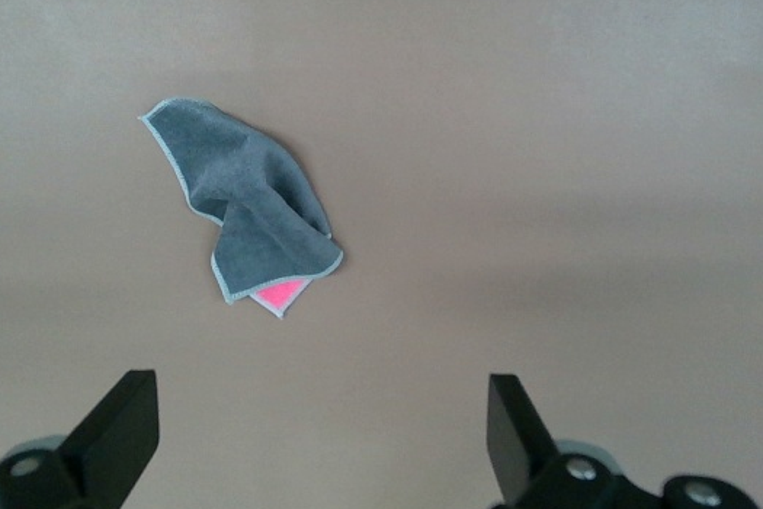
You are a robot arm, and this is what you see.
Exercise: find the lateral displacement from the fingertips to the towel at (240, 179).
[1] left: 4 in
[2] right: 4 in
1
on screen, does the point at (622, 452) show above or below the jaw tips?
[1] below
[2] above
1
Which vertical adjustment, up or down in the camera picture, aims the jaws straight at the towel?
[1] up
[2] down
1
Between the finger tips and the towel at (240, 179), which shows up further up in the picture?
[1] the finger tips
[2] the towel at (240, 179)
2
